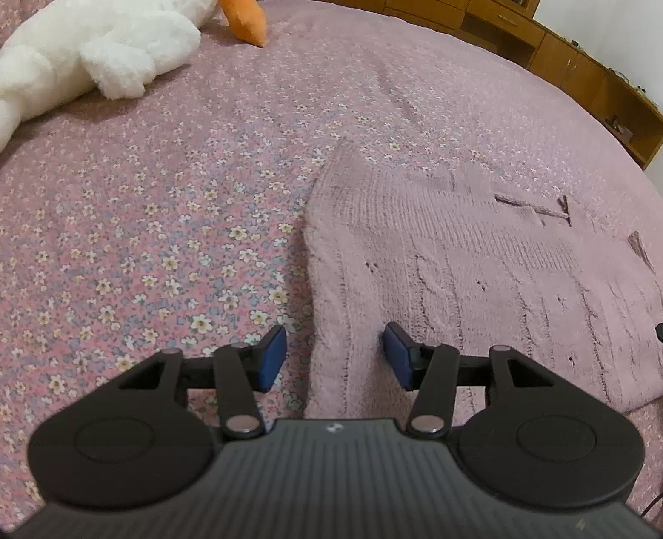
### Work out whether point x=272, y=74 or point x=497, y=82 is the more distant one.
Point x=497, y=82.

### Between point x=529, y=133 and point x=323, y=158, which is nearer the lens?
Point x=323, y=158.

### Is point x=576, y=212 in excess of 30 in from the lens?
No.

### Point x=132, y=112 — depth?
10.8 in.

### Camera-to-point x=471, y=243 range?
8.5 in.

